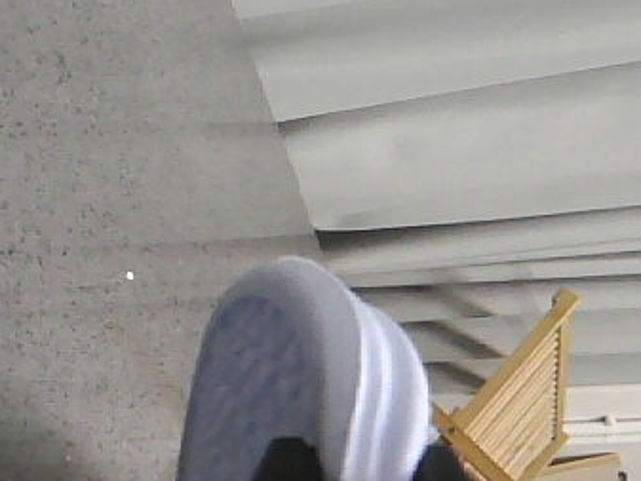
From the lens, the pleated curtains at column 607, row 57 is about 80.4 centimeters away.
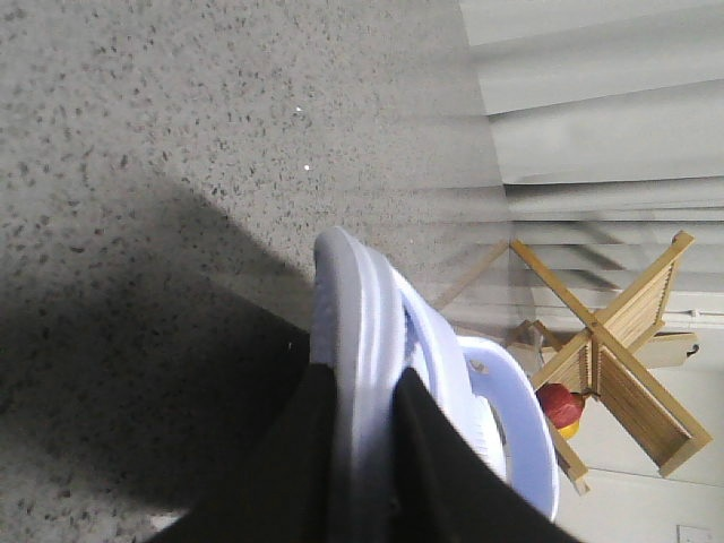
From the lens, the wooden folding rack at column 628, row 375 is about 89.2 centimeters away.
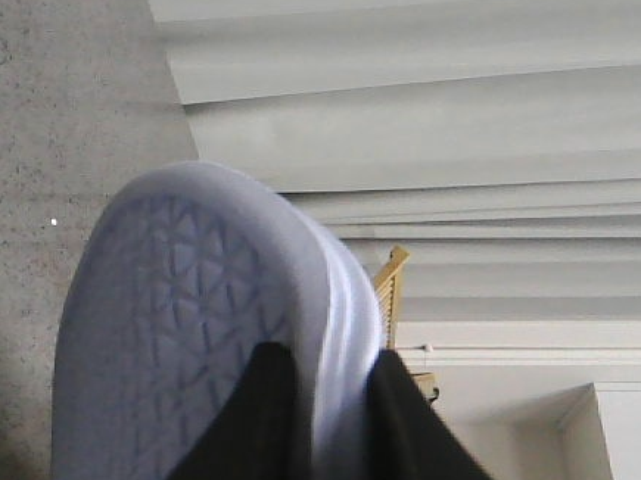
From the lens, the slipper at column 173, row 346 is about 16.8 centimeters away.
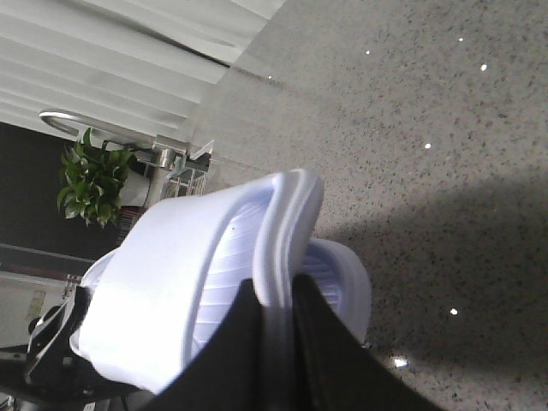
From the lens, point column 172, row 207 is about 20.3 centimeters away.
